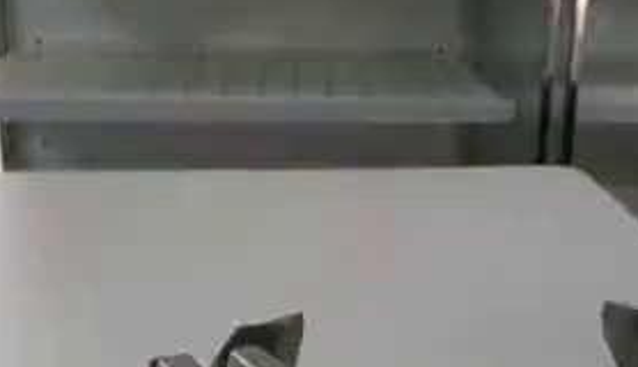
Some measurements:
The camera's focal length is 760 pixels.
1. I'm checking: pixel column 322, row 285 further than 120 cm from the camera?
Nope
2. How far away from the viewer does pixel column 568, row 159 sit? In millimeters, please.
Approx. 1180 mm
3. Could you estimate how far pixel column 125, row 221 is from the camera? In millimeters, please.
Approx. 605 mm
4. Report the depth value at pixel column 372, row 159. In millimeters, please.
Approx. 1630 mm
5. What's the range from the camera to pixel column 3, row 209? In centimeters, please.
Approx. 62.7 cm
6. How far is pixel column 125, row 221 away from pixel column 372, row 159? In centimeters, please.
Approx. 106.1 cm
